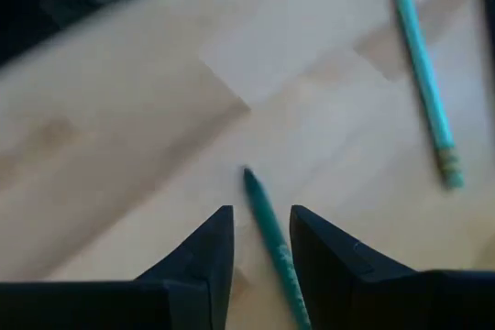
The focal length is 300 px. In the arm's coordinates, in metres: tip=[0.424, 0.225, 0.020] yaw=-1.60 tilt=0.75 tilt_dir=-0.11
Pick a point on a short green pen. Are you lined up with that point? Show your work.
Short green pen: at (270, 240)
Spot straight below the gripper: (254, 227)
Error right in the image ~ 0.006 m
Error up in the image ~ -0.006 m
Image right, in the arm's axes = (cos(yaw), sin(yaw)) = (cos(-1.60), sin(-1.60)) = (-0.029, -1.000)
Image up, in the arm's axes = (-sin(yaw), cos(yaw)) = (1.000, -0.029)
Move = error right * image right + error up * image up = 0.006 * (-0.029, -1.000) + (-0.006) * (1.000, -0.029) = (-0.006, -0.006) m
Goal = tip + move = (0.424, 0.225) + (-0.006, -0.006) = (0.418, 0.219) m
Length of the move = sqrt((-0.006)**2 + (-0.006)**2) = 0.008 m
Lined up (within 0.02 m)? 0.008 < 0.02, so yes
